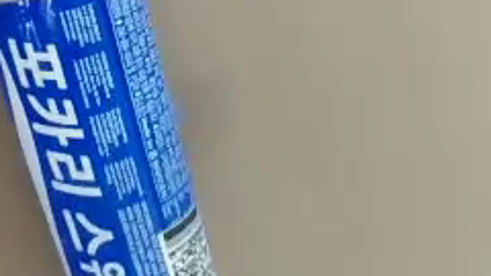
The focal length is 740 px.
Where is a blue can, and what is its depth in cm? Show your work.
Pixel: (105, 178)
Endpoints: (31, 176), (180, 139)
Size in the image = sqrt((180 - 31)**2 + (176 - 139)**2) = 154 px
True size ~ 4.9 cm
Depth = focal length * true size / size in the image = 740 * 4.9 / 154 = 23.5 cm
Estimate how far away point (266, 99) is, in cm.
30.3
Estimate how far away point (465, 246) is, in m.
0.40
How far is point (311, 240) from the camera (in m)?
0.34
